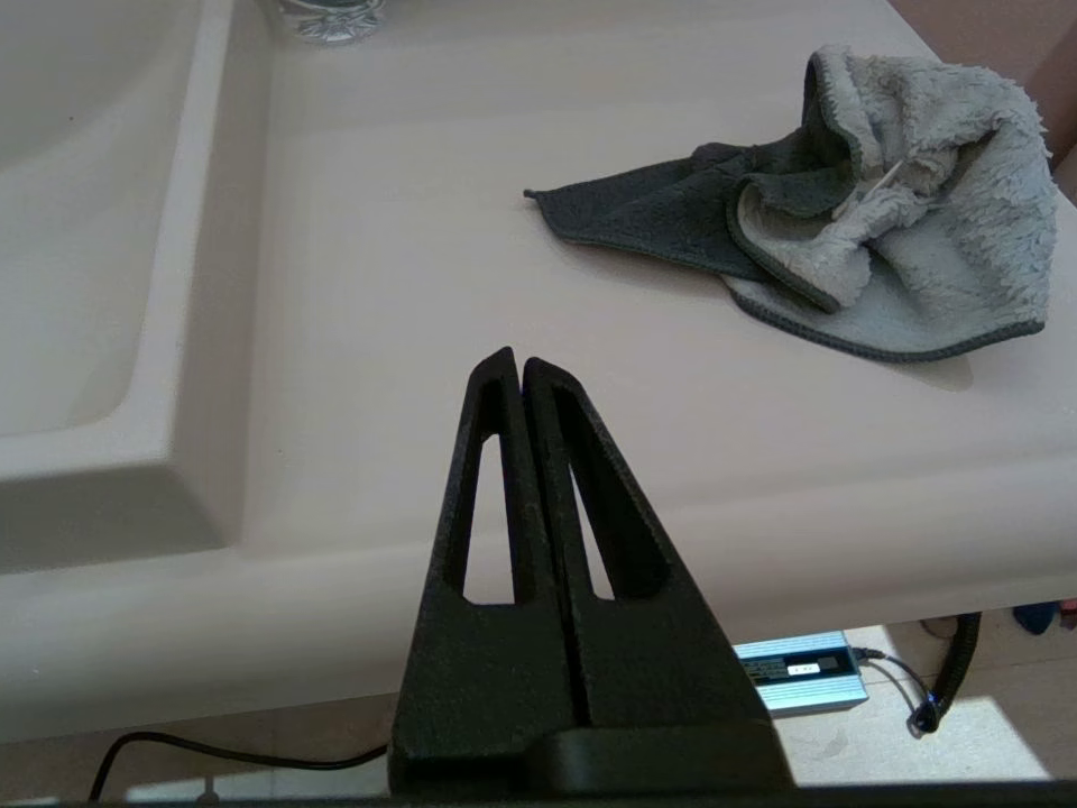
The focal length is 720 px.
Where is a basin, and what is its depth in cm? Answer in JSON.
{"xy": [0, 391], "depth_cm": 33.0}
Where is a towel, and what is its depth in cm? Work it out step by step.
Pixel: (867, 226)
Edges: (630, 171), (1053, 230)
Size in pixels = √((1053 - 630)² + (230 - 171)²) = 427 px
Real size ≈ 16.7 cm
Depth = focal length · real size / size in pixels = 720 · 16.7 / 427 = 28.2 cm
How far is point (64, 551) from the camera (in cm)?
24.1
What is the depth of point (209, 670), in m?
0.24
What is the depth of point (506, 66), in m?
0.40
